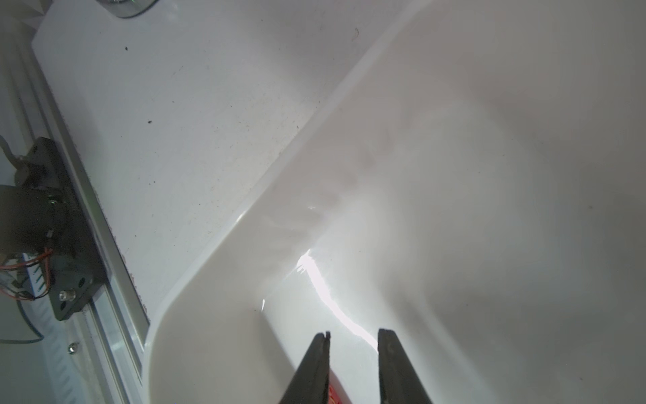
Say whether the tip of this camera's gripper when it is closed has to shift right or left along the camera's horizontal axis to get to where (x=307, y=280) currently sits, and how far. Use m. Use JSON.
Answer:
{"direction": "left", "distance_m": 0.021}

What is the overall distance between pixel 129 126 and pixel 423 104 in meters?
0.271

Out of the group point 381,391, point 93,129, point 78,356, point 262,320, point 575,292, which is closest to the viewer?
point 381,391

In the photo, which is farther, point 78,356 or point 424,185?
point 78,356

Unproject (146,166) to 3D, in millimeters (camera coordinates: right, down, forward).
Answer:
(-173, -36, 212)

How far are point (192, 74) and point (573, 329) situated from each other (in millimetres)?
312

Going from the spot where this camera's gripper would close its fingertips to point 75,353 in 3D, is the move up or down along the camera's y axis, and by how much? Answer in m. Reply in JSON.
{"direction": "down", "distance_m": 0.076}

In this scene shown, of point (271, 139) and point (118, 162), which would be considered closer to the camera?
point (271, 139)

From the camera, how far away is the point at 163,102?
0.698 feet

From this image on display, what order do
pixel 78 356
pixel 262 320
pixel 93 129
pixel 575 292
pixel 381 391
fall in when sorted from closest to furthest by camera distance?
1. pixel 381 391
2. pixel 575 292
3. pixel 262 320
4. pixel 78 356
5. pixel 93 129

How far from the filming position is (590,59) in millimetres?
117

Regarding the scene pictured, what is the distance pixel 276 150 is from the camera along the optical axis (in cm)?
17.1

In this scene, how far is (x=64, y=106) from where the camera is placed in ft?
0.852

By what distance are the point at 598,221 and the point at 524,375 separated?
0.081m

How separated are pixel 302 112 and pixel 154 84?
6.47 inches

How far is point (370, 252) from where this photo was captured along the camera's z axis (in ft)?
0.470

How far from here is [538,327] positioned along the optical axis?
11.6 centimetres

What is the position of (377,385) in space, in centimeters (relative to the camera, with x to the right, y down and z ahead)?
(2.8, 10.1, 13.6)

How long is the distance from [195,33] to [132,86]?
8.6cm

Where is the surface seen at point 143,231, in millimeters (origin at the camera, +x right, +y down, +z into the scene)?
(-172, 20, 207)

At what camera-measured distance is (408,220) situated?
5.44 inches

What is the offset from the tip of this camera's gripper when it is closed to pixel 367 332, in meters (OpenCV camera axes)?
(0.018, 0.022, 0.046)

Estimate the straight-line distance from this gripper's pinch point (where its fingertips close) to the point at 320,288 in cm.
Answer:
5.8

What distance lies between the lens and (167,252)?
19.6 centimetres

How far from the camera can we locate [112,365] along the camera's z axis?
8.00 inches

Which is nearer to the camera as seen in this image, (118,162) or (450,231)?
(450,231)

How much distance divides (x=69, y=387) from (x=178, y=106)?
264 mm
